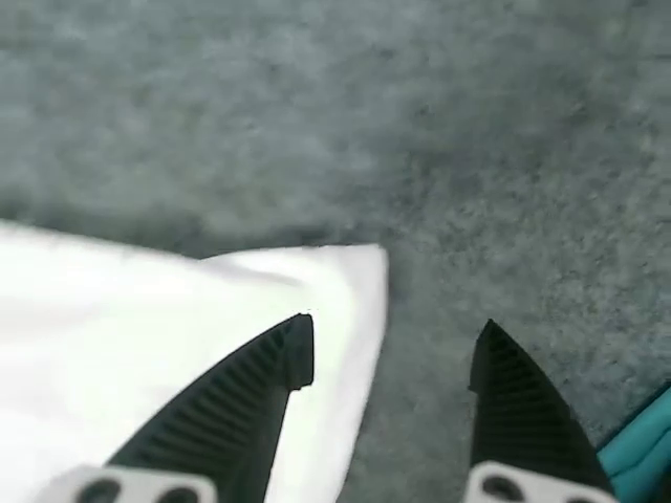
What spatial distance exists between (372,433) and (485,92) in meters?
0.141

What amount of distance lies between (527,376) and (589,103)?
0.373 ft

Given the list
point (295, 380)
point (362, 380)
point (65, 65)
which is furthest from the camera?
point (362, 380)

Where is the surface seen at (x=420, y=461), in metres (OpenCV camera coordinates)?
(0.032, 0.089, 0.202)

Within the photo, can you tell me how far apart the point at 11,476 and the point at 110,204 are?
0.127 metres

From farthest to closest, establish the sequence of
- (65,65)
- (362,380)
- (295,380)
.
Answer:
(362,380)
(65,65)
(295,380)

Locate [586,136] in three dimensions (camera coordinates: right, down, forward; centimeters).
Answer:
(8.8, -4.2, 17.3)

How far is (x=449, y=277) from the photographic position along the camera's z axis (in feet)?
0.600

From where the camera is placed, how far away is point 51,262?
176 mm

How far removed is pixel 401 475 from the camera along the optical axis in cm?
20.3

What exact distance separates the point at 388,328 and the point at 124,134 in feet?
0.395

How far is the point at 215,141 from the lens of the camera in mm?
169

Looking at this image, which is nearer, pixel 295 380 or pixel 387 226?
pixel 295 380

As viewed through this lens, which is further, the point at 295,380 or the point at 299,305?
the point at 299,305

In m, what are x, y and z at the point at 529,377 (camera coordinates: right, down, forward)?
(0.041, 0.028, 0.105)

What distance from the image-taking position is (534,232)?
18.0 cm

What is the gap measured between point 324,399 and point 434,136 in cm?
11.2

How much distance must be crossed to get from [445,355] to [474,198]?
6.4 cm

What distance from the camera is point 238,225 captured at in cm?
17.6

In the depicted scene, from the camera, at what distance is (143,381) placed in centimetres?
18.5

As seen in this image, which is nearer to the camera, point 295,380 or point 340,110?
point 295,380

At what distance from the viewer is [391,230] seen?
7.00 inches

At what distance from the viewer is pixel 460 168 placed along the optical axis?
174 millimetres
